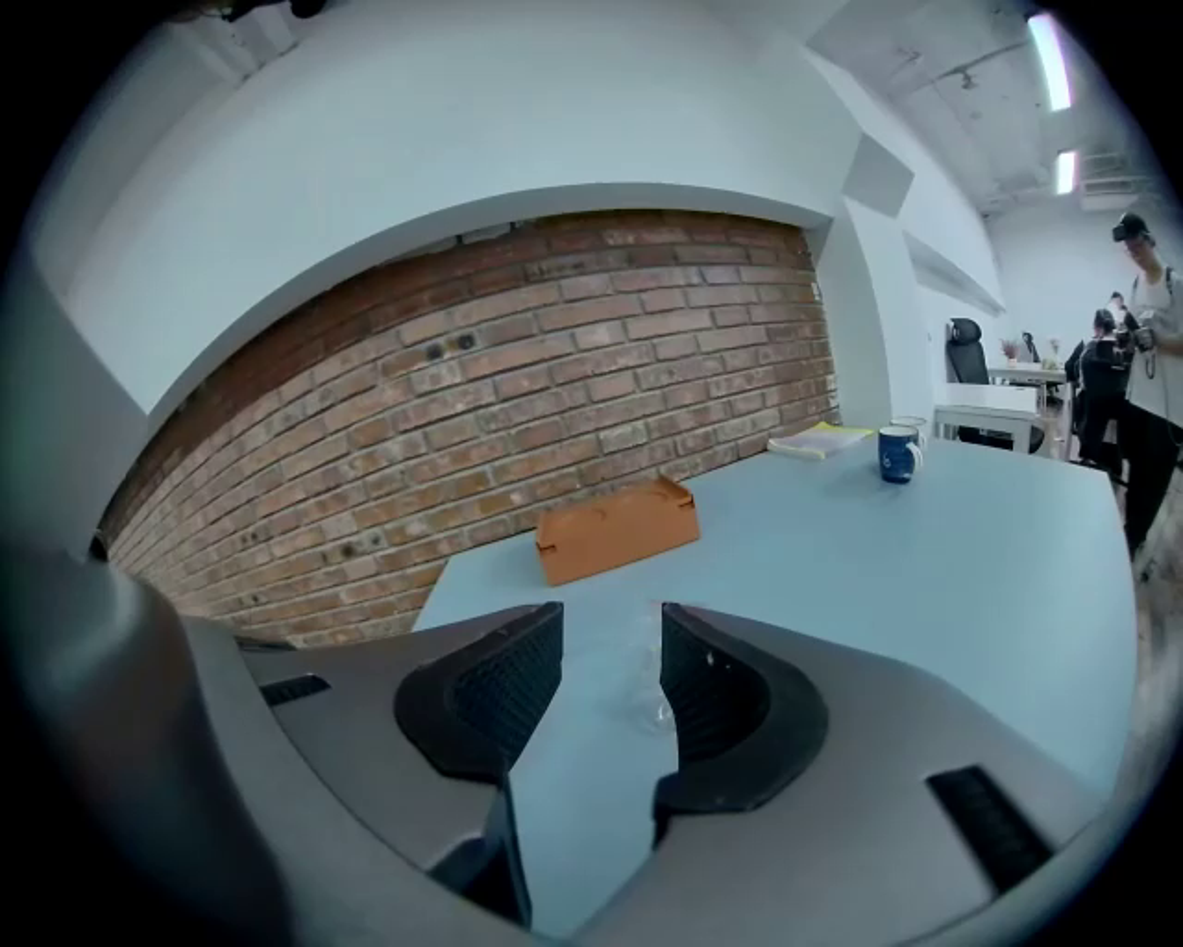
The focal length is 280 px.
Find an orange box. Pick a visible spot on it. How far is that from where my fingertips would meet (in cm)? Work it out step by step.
Where the fingertips would meet: at (583, 600), depth ≈ 10.7 cm
Orange box: at (601, 533), depth ≈ 38.9 cm
Forward = object depth - fingertip depth = 38.9 - 10.7 = 28.2 cm
Right of the fingertips ≈ 0.9 cm
Down from the fingertips ≈ 3.8 cm
Total distance = sqrt(forward^2 + right^2 + down^2) = sqrt(28.2^2 + 0.9^2 + 3.8^2) = 28.5 cm
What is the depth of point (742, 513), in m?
0.457
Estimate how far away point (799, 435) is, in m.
0.724
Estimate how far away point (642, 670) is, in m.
0.235
